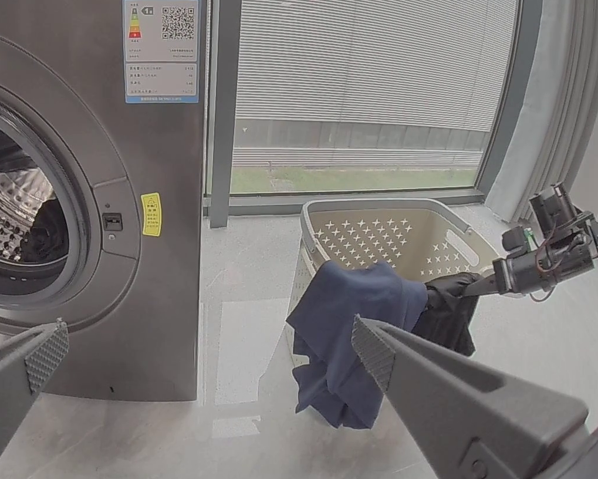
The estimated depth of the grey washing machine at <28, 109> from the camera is 19 centimetres.
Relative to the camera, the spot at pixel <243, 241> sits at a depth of 105 centimetres.
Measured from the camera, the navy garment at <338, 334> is 47 centimetres away.
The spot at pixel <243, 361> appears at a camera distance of 70 centimetres.
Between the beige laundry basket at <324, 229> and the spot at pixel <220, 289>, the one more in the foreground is the beige laundry basket at <324, 229>.
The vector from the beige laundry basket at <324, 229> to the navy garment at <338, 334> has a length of 27 centimetres.
